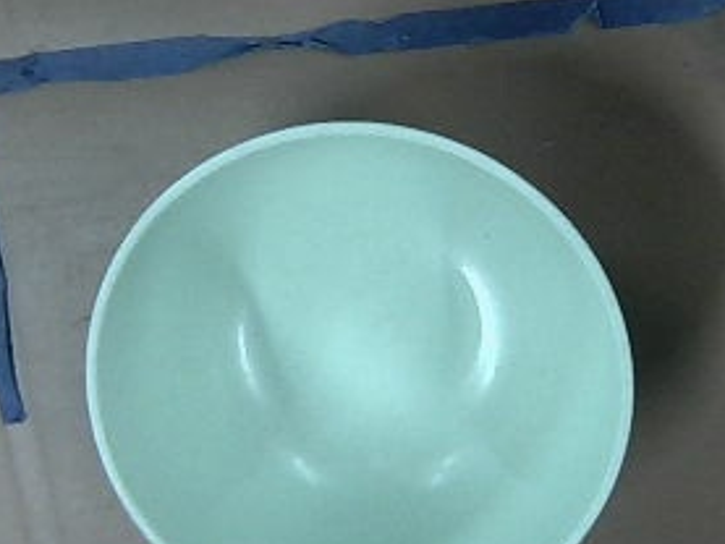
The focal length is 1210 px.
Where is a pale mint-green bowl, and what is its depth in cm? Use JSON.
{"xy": [362, 354], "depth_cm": 35.3}
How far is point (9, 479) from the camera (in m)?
0.367
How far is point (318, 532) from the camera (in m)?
0.342
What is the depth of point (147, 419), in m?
0.320
